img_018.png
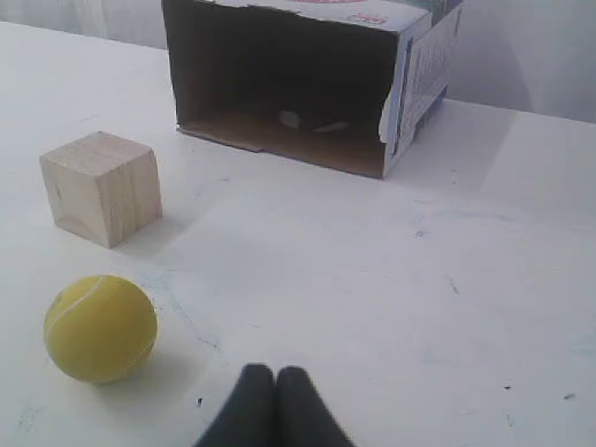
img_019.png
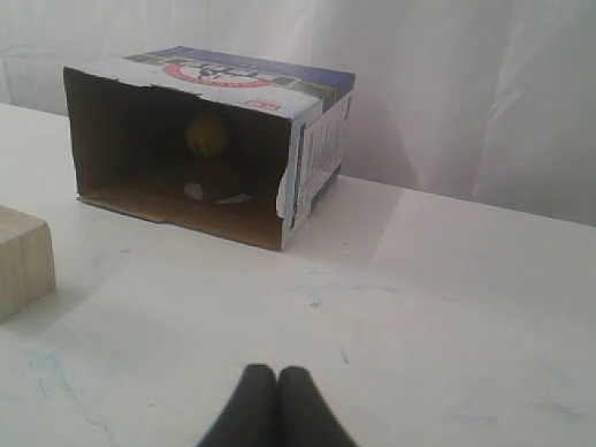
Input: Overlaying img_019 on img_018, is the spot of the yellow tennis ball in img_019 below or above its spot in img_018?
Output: above
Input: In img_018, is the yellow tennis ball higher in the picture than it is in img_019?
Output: no
